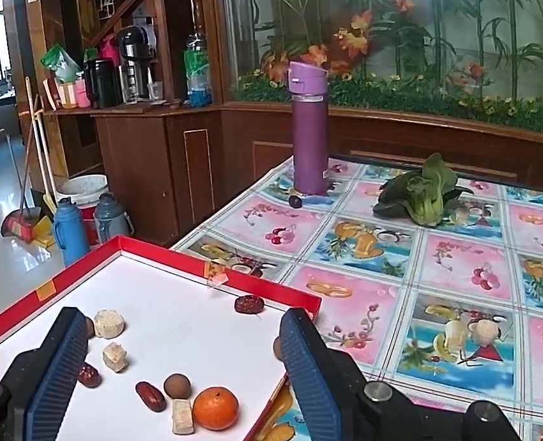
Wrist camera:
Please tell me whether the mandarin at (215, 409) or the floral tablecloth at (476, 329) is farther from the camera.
The floral tablecloth.
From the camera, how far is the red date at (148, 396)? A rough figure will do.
27 cm.
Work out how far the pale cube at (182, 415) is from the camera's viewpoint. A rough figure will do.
25 cm.
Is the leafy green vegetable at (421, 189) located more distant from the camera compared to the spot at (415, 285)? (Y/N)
Y.
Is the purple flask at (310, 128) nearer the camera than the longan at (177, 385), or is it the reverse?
The longan.
